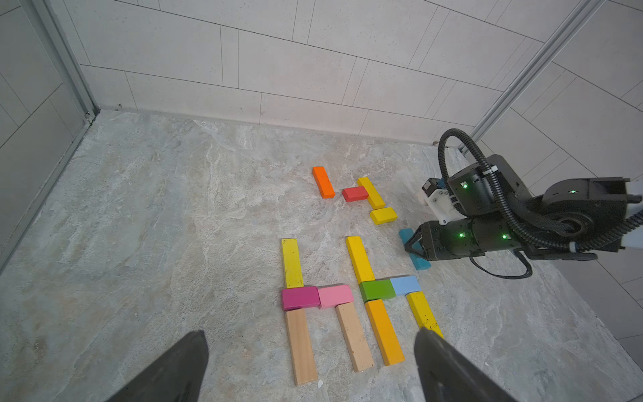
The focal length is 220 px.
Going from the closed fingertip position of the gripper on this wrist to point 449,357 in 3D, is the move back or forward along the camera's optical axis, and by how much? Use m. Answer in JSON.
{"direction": "back", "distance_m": 0.020}

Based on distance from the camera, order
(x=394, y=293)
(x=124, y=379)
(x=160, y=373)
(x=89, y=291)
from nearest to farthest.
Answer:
1. (x=160, y=373)
2. (x=124, y=379)
3. (x=89, y=291)
4. (x=394, y=293)

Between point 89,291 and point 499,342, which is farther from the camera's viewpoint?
point 499,342

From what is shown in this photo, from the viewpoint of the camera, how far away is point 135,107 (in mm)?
544

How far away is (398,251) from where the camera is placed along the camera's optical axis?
47.1 cm

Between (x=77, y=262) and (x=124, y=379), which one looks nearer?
(x=124, y=379)

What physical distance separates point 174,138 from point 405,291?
0.567 metres

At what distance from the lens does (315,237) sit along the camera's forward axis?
44.1 centimetres

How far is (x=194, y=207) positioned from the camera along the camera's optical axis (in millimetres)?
413

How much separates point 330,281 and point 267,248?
0.127 m

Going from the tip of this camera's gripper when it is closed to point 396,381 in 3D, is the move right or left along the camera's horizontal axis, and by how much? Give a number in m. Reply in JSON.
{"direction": "right", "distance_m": 0.124}

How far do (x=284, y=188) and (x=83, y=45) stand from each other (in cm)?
47.6

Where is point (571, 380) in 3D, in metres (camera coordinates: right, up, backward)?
(0.467, -0.283, -0.402)

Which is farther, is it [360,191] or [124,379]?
[360,191]

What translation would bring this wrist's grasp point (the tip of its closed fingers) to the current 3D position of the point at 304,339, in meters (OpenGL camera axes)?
(-0.011, -0.124, -0.230)

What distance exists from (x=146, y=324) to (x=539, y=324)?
0.703m

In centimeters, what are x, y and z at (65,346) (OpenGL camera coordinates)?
(-29.3, -15.0, -26.5)

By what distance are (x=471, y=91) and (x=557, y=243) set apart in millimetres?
609

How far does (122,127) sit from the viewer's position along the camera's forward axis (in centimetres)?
48.5

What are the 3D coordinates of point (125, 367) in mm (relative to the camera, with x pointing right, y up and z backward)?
(-223, -175, -267)

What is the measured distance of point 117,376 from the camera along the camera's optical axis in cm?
26.1

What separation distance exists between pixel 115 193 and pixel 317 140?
1.514ft

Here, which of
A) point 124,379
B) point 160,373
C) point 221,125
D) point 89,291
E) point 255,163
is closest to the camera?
point 160,373

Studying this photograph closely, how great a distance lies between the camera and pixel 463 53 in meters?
0.600

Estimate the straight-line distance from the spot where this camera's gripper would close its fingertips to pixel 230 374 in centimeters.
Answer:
26.4

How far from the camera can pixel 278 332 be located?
0.329 metres

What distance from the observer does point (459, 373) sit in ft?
0.226
